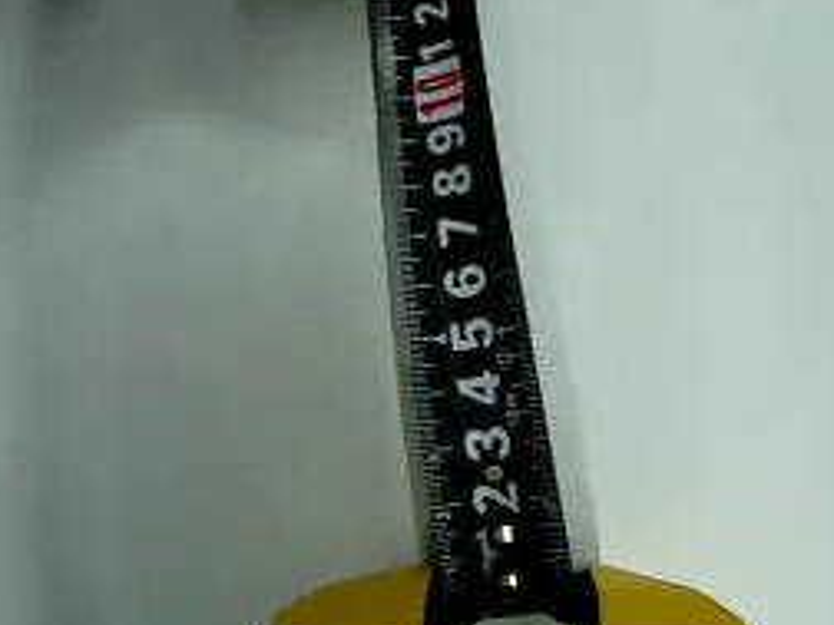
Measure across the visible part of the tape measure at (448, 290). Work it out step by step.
Actual size ≈ 2.2 cm
Endpoints: (395, 299), (516, 280)
Size in the image = √((516 − 395)² + (299 − 280)²) = 122 px
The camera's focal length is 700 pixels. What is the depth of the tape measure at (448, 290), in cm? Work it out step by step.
Depth = focal length × actual size ÷ size in the image = 700 × 2.2 ÷ 122 = 12.6 cm
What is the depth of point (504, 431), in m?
0.114
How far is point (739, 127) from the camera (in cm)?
15.0
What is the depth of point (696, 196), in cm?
14.6
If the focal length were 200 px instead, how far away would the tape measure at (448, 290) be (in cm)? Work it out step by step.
Depth = focal length × actual size ÷ size in the image = 200 × 2.2 ÷ 122 = 3.6 cm
